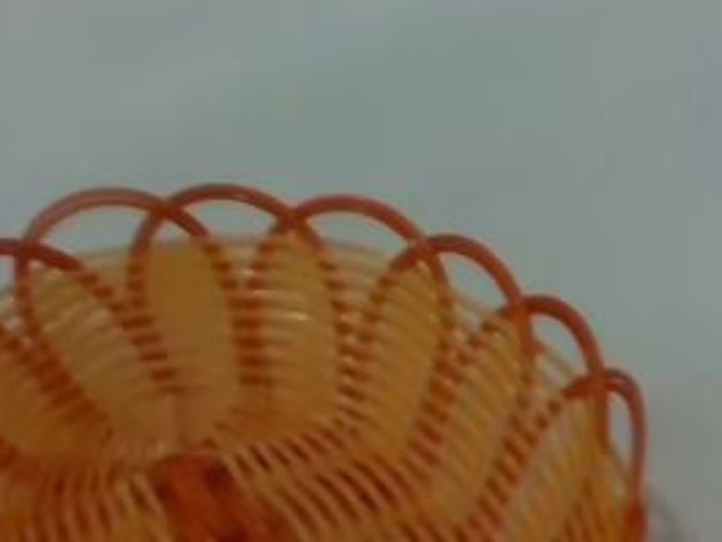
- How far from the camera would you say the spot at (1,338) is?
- Around 34.4cm
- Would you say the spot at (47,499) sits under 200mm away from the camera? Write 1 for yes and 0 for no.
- 0
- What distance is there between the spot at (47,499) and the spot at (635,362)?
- Around 14.6cm
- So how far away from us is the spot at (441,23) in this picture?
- Around 57.3cm
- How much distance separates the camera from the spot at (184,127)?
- Around 52.9cm
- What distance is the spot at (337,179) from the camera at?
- Around 49.0cm
